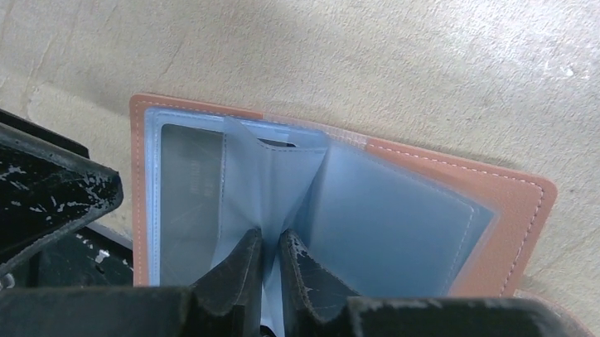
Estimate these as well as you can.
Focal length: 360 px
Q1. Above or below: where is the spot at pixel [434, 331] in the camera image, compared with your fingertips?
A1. below

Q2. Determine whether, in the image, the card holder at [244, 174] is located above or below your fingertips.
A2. above

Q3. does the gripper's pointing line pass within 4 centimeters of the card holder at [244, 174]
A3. yep

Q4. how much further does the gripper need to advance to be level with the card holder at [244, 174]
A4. roughly 1.3 centimeters

